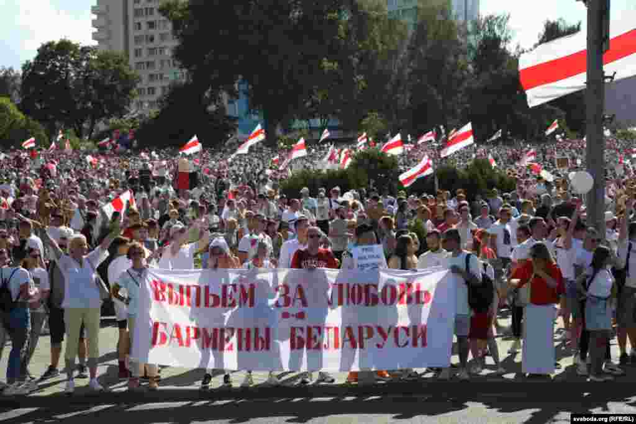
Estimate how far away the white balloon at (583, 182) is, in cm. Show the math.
Opposite edges: (569, 182), (593, 182)
True span ≈ 28.3 cm
Span in pixels = 593 - 569 = 24 px
Focal length ≈ 1030 px
Depth = focal length · true span / span in pixels = 1030 · 28.3 / 24 = 1214.5 cm
